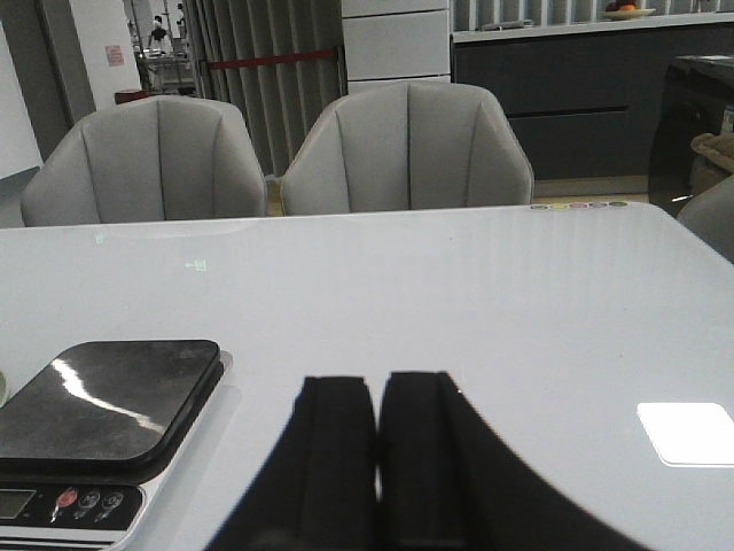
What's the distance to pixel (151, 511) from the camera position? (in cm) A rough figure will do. 35 cm
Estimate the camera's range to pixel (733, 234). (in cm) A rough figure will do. 70 cm
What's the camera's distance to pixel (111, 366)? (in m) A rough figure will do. 0.45 m
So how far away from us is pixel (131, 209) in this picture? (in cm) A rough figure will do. 121 cm
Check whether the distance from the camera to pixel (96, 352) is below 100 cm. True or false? true
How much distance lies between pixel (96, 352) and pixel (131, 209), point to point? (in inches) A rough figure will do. 32 in
